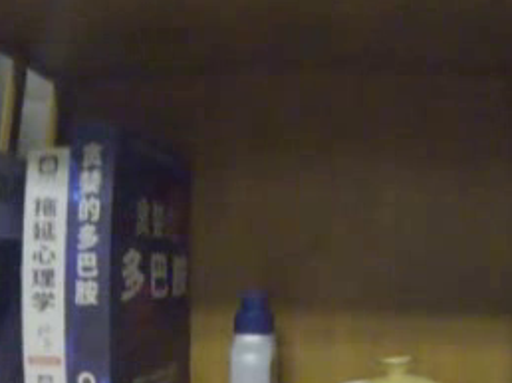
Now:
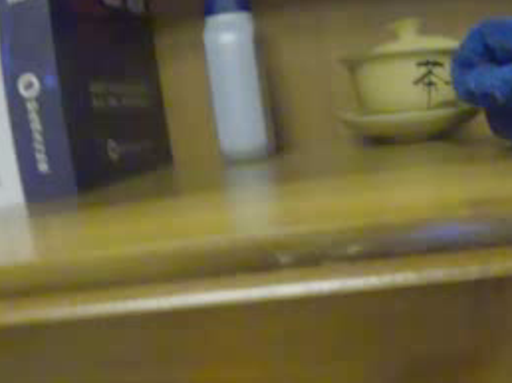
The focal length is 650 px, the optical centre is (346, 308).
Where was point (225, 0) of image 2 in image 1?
[253, 322]
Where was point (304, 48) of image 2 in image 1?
[315, 349]
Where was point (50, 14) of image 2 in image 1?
[109, 323]
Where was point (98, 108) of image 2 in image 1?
out of view
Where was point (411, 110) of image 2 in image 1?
out of view
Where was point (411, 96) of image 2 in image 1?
out of view
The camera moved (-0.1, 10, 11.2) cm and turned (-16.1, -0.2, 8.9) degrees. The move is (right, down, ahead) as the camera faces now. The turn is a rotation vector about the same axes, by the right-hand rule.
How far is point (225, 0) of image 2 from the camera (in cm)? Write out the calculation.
In image 1: (253, 322)
Lens distortion: too large to triangulate
Depth ≈ 34.4 cm
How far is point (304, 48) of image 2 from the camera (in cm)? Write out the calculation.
In image 1: (315, 349)
Lens distortion: too large to triangulate
Depth ≈ 44.1 cm
